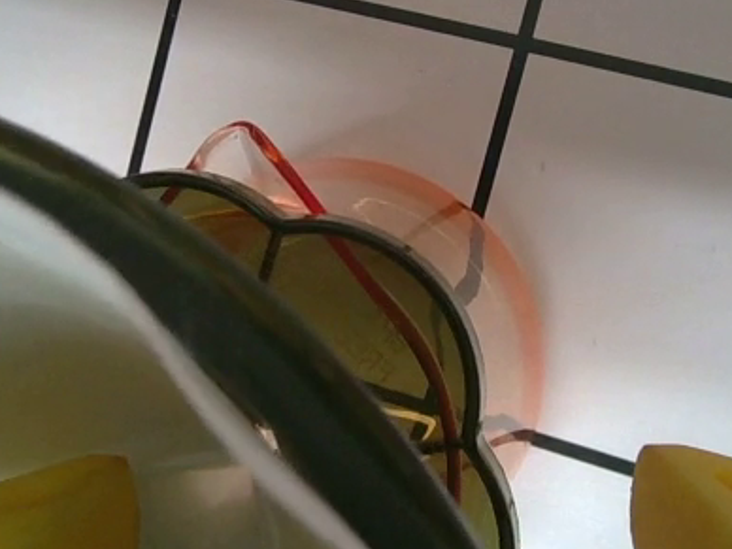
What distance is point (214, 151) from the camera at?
about 212 mm
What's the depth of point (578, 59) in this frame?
about 190 mm
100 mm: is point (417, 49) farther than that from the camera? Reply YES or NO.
YES
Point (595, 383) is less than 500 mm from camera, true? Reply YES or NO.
YES
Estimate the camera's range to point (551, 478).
about 202 mm
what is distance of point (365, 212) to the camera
about 203 mm
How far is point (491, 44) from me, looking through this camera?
about 194 mm
